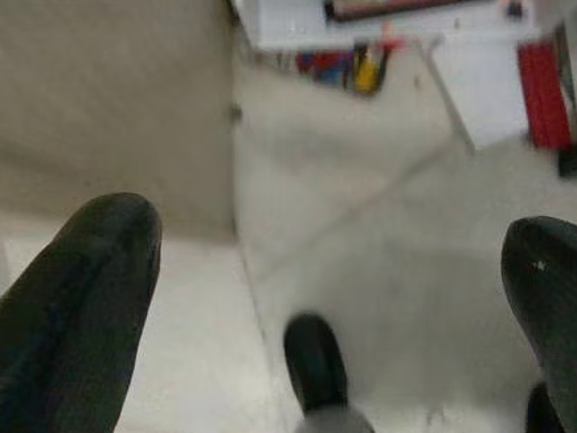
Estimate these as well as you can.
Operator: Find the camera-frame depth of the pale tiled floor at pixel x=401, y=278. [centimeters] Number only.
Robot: 68.5
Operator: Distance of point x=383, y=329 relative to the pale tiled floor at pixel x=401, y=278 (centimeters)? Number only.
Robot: 6.7
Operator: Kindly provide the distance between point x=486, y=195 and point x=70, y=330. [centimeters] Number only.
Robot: 68.0
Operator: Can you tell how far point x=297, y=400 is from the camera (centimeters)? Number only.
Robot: 67.7
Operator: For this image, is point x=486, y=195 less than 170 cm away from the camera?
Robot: Yes
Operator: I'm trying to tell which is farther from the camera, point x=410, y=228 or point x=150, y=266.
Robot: point x=410, y=228
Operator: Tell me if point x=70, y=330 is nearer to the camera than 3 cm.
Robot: No
